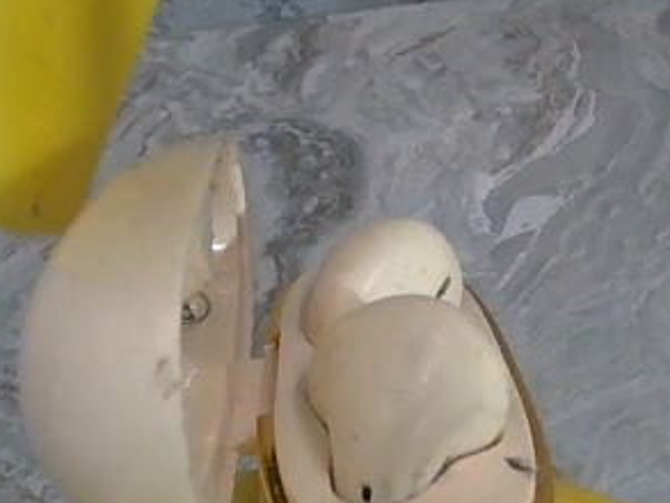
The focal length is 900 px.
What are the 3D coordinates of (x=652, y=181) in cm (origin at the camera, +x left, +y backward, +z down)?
(-13.9, -38.4, -3.0)

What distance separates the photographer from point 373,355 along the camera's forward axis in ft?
0.21

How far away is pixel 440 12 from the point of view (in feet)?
1.81

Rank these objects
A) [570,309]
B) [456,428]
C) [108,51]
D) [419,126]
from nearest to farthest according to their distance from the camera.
1. [456,428]
2. [108,51]
3. [570,309]
4. [419,126]

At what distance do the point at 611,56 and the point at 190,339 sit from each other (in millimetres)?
444

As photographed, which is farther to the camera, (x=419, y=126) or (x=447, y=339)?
(x=419, y=126)

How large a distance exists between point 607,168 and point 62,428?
0.37 m

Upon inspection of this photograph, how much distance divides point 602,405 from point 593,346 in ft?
0.09

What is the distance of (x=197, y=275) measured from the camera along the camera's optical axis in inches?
2.81

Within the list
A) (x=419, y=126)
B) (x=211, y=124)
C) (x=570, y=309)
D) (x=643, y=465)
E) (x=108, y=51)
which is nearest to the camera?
(x=108, y=51)

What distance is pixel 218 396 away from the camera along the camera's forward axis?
71 millimetres

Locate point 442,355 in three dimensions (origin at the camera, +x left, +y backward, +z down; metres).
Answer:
(-0.008, -0.064, 0.007)

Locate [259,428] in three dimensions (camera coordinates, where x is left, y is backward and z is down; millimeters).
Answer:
(6, -70, 13)

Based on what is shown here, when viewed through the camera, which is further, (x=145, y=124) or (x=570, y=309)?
(x=145, y=124)

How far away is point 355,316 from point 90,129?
1.78 inches

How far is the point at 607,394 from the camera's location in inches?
12.00

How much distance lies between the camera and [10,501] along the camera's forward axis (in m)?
0.33

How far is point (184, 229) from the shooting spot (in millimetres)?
66

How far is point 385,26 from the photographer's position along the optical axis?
0.56 metres

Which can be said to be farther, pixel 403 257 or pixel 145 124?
pixel 145 124

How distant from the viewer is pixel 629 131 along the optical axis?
1.362 feet
